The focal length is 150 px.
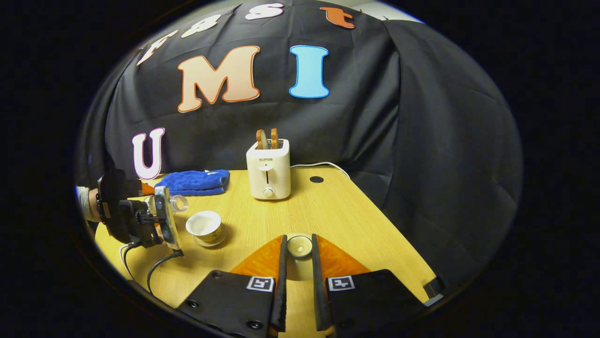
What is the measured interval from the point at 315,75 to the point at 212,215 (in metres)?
0.66

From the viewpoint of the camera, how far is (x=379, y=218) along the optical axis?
346mm

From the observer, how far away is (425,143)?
1.515ft

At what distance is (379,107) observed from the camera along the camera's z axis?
21.42 inches

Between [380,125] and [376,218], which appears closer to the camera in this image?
[376,218]

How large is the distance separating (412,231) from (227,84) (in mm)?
1150

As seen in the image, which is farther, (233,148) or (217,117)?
(233,148)

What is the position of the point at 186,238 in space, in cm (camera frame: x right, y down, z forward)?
(-28.4, 18.6, 26.1)

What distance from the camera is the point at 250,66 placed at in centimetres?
44.9

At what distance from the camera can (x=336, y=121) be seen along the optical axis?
1.911 ft

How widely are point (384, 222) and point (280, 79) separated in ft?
2.23

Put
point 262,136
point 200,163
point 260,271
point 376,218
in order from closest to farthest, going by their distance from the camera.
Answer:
point 260,271 < point 376,218 < point 262,136 < point 200,163

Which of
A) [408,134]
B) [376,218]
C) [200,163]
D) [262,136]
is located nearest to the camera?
[376,218]

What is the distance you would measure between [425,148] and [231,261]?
0.78m

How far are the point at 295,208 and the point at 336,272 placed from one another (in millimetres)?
349

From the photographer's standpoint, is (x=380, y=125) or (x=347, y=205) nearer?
(x=347, y=205)

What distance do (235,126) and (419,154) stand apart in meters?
0.82

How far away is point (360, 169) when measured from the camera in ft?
2.30

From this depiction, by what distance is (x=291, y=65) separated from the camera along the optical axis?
0.47 metres

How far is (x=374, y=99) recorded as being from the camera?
0.53 metres

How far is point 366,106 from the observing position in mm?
552

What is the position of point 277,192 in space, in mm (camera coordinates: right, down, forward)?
(-66, 64, 439)

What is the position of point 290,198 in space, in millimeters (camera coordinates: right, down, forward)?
(-29, 91, 471)
